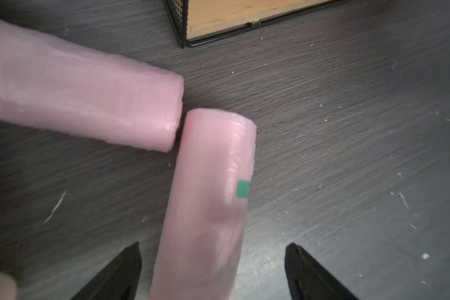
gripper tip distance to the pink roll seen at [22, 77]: 126 millimetres.
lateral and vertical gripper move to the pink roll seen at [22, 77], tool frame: 91 millimetres to the left and 80 millimetres up.
